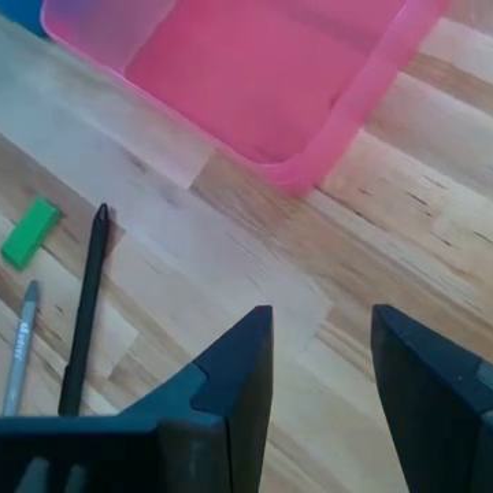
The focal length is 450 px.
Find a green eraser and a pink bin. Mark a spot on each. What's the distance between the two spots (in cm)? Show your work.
Green eraser: at (28, 234), depth ≈ 29.8 cm
Pink bin: at (271, 70), depth ≈ 29.2 cm
Difference in the image plane ≈ 19.7 cm
Depth difference = 29.8 - 29.2 = 0.6 cm
Straight-line distance = √(difference in the image plane² + depth difference²) = √(19.7² + 0.6²) = 19.7 cm
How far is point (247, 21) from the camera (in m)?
0.304
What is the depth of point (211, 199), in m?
0.282
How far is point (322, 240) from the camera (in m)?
0.262
